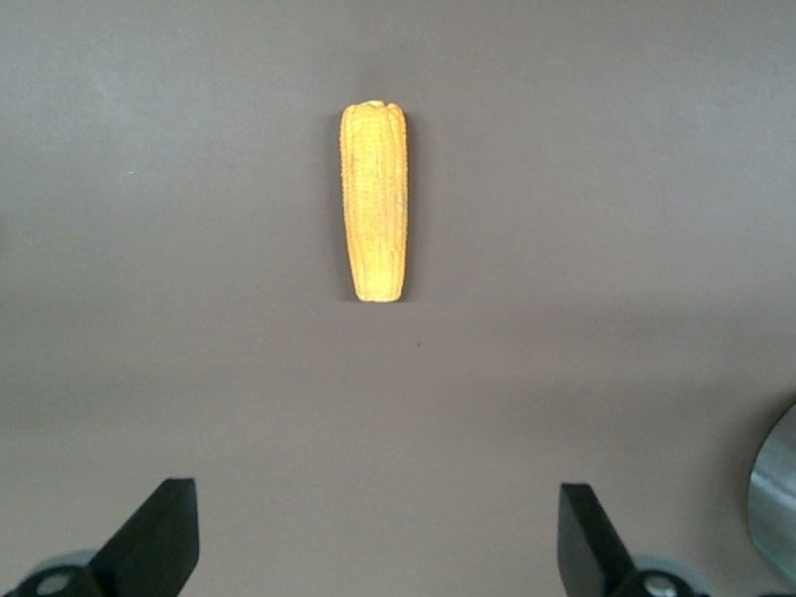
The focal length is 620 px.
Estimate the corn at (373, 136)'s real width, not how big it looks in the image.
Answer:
47mm
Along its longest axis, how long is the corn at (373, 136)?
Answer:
153mm
